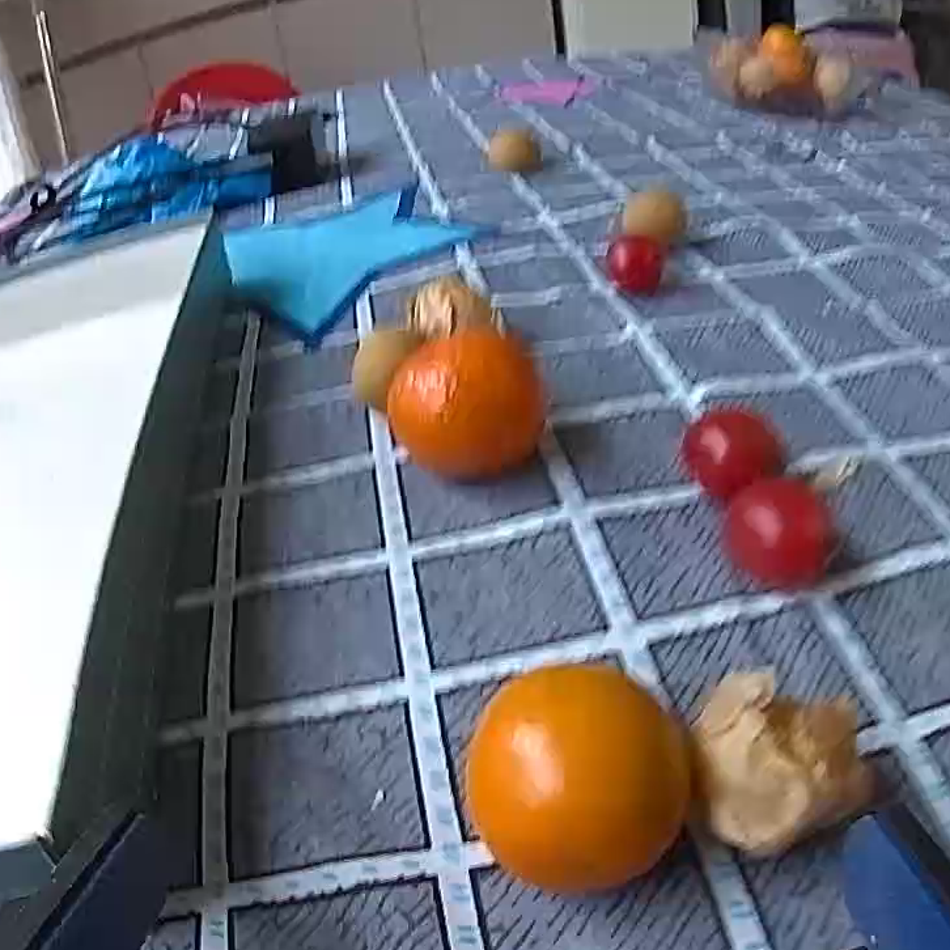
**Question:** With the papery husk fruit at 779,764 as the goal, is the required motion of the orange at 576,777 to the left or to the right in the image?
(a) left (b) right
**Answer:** b

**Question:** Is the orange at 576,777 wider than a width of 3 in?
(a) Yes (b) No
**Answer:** b

